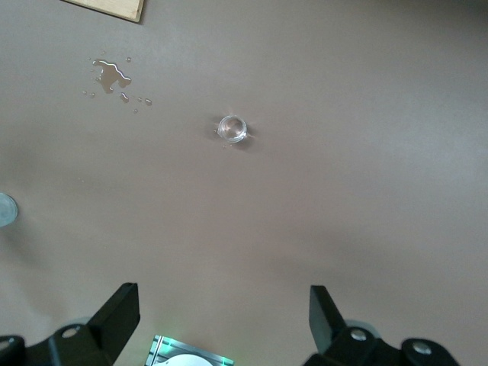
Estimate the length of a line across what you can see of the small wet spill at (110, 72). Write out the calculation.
Physical size ≈ 4.6 cm
Opposite edges: (100, 83), (116, 67)
Size in pixels = sqrt((116 - 100)^2 + (83 - 67)^2) = 23 px
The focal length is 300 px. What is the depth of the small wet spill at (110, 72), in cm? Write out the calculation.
Distance from the camera = focal length * physical size / size in pixels = 300 * 4.6 / 23 = 60.0 cm
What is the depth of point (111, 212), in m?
0.631
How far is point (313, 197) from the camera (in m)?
0.604
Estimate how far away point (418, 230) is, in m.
0.608
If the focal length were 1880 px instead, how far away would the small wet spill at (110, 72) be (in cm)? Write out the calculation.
Distance from the camera = focal length * physical size / size in pixels = 1880 * 4.6 / 23 = 376.0 cm
